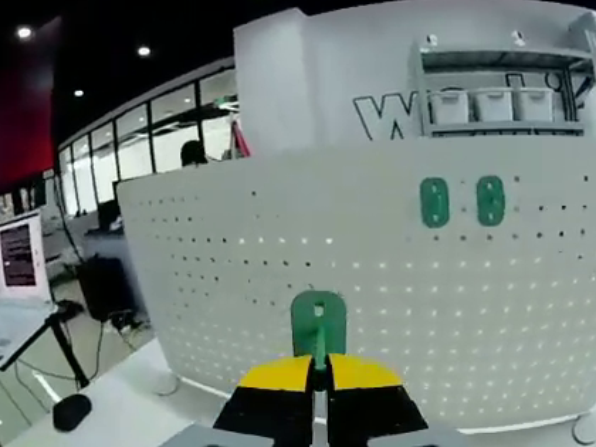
Between the spot at pixel (254, 206) and the white pegboard mounting plate at (288, 249), the distance is 58 mm.
Relative to the camera, the spot at pixel (214, 183) sits at a depth of 332 mm.
The distance of the spot at pixel (278, 277) from the spot at pixel (214, 183) is about 128 mm.
Between the spot at pixel (427, 311) and the spot at pixel (254, 227), the distance is 201 mm.
Compared with the spot at pixel (525, 381), the spot at pixel (153, 359) is farther from the lens by 313 mm.
